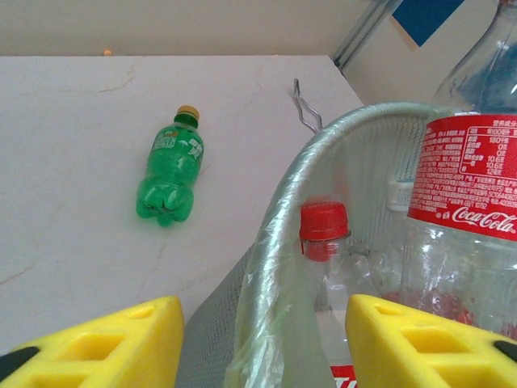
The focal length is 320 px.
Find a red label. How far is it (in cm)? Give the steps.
Position in the image: (465, 182)
Edge pixels: (462, 115), (462, 229)
Size in the image = 229 − 115 = 114 px
Physical size ≈ 4.6 cm
Distance = focal length × physical size ÷ size in the image = 320 × 4.6 ÷ 114 = 12.9 cm
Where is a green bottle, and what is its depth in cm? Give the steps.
Position in the image: (164, 196)
Edge pixels: (148, 157), (198, 173)
Size in the image = √((198 − 148)² + (173 − 157)²) = 52 px
Physical size ≈ 5.8 cm
Distance = focal length × physical size ÷ size in the image = 320 × 5.8 ÷ 52 = 35.7 cm
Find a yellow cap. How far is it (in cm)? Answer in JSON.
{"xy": [186, 109], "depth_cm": 41.4}
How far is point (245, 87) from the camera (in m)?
0.55
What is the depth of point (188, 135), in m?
0.37
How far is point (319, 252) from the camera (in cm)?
19.0
